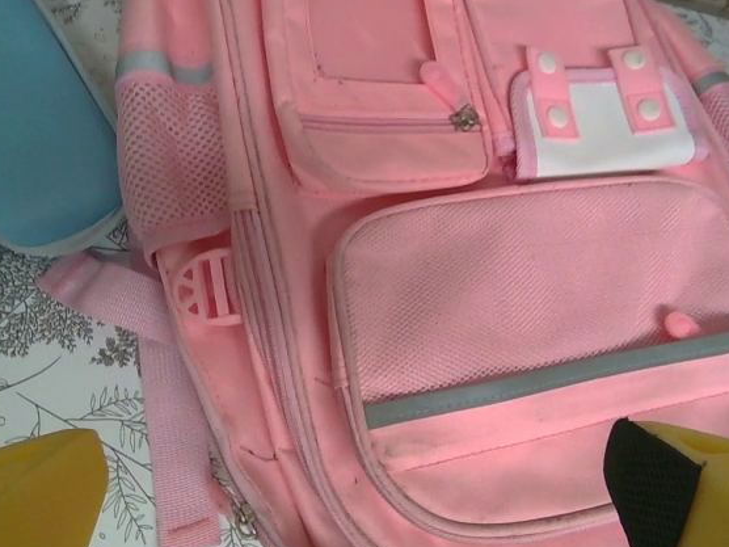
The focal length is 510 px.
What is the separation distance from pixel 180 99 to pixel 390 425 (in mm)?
163

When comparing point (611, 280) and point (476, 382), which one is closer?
point (476, 382)

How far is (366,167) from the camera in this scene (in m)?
0.228

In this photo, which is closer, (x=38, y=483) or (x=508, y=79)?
(x=38, y=483)

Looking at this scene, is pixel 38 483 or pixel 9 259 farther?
pixel 9 259

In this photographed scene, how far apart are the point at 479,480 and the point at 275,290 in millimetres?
111

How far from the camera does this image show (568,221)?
0.826ft

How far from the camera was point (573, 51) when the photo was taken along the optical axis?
293mm

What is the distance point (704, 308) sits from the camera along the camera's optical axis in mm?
253

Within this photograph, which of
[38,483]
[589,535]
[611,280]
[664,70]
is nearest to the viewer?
[38,483]

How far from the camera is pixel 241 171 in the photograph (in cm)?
21.2

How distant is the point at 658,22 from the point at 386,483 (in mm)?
345

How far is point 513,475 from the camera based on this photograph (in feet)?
0.675

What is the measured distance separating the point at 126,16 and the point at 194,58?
39 millimetres

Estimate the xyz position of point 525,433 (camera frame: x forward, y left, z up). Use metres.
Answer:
(0.212, -0.066, -0.065)

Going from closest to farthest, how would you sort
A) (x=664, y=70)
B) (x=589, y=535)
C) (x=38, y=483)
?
(x=38, y=483), (x=589, y=535), (x=664, y=70)

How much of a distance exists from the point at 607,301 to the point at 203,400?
7.50 inches

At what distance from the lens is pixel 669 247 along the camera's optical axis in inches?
10.37

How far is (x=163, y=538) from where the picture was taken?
22.1 cm

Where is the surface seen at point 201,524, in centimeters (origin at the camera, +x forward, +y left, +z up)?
(22.7, 7.3, -11.2)

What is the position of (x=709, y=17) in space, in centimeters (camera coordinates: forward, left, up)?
(45.6, -30.8, 22.8)

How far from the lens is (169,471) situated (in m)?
0.230
